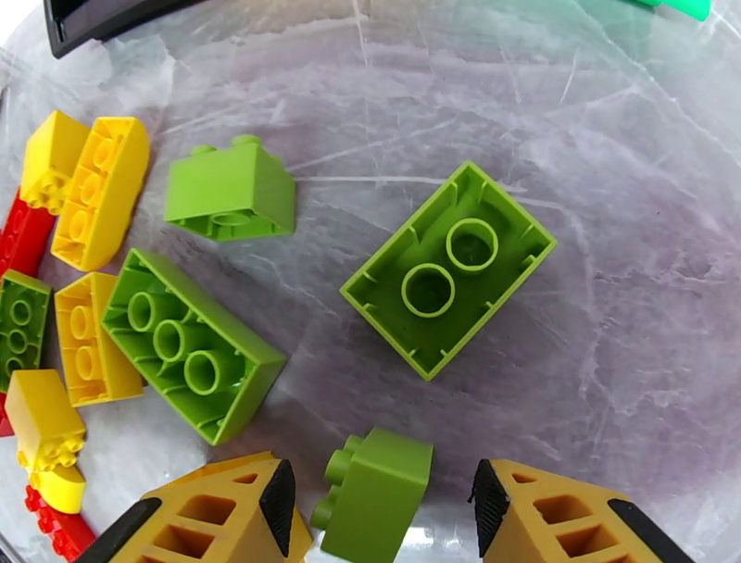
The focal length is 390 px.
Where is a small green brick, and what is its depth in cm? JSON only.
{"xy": [375, 495], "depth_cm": 8.4}
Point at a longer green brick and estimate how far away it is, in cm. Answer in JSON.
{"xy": [190, 343], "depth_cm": 10.9}
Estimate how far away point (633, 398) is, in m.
0.103
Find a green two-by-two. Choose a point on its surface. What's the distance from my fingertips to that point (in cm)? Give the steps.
Where the fingertips would meet: pixel (389, 478), depth ≈ 9.0 cm
Green two-by-two: pixel (449, 268), depth ≈ 10.0 cm
Ahead = object depth − fingertip depth = 10.0 − 9.0 = 1.0 cm
Right of the fingertips ≈ 1.6 cm
Down from the fingertips ≈ -5.3 cm
Straight-line distance = √(ahead² + right² + down²) = √(1.0² + 1.6² + (-5.3)²) = 5.6 cm
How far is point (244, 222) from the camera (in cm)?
11.8
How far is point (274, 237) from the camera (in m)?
0.128
